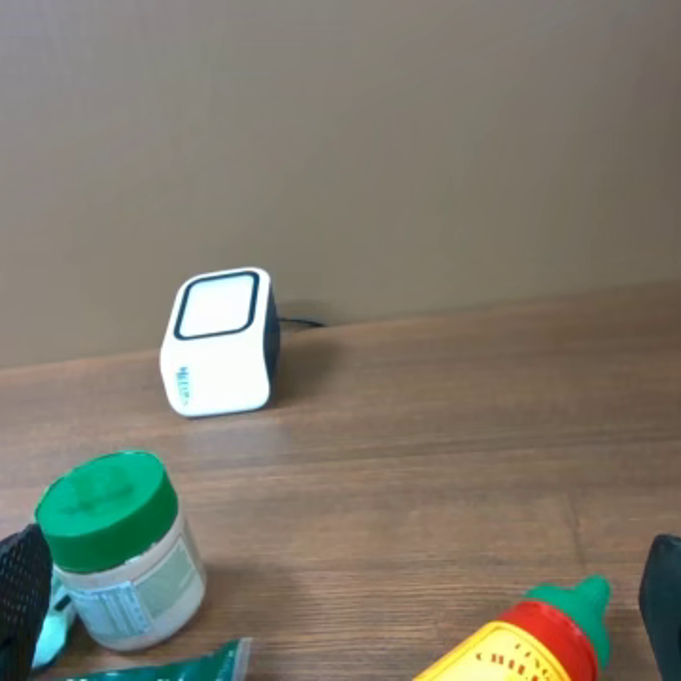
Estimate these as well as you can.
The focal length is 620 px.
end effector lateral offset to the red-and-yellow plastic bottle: Right: 7 cm
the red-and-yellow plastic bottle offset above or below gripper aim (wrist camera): Down: 13 cm
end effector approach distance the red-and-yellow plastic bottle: 9 cm
